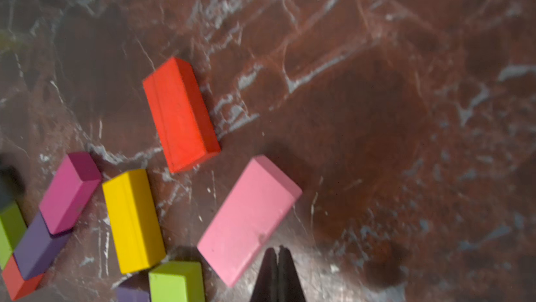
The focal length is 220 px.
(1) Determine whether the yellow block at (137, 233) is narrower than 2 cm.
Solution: Nope.
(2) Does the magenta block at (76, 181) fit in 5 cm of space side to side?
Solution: Yep.
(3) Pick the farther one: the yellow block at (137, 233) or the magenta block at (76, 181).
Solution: magenta block
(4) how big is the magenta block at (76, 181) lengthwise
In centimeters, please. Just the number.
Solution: 6.5
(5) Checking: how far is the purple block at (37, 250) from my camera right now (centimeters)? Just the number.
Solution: 18.6
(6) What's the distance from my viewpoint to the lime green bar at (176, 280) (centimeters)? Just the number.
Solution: 12.9
